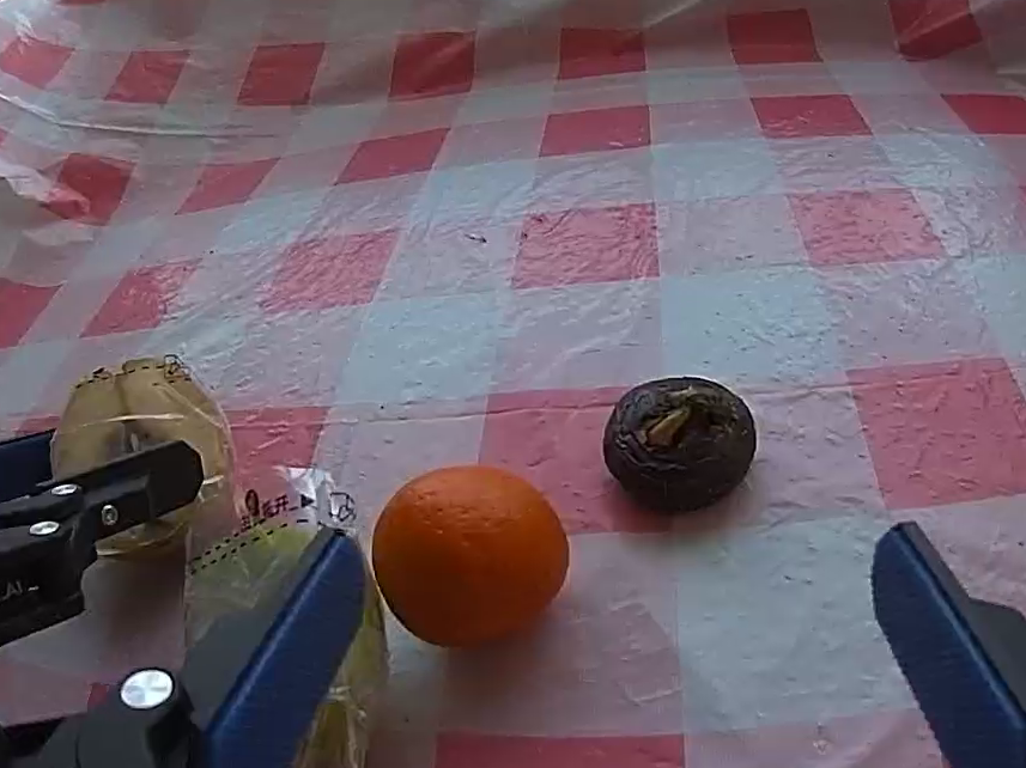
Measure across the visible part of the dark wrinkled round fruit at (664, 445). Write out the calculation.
True size ≈ 4.0 cm
Edges: (603, 445), (756, 445)
Size in pixels = 756 − 603 = 153 px
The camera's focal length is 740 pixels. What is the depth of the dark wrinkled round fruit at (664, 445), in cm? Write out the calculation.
Distance = focal length × true size ÷ size in pixels = 740 × 4.0 ÷ 153 = 19.3 cm
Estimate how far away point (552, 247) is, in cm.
29.7
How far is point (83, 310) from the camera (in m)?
0.315
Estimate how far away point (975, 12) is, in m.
0.401
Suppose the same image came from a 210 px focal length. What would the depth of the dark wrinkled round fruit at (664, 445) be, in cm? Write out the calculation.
Distance = focal length × true size ÷ size in pixels = 210 × 4.0 ÷ 153 = 5.5 cm
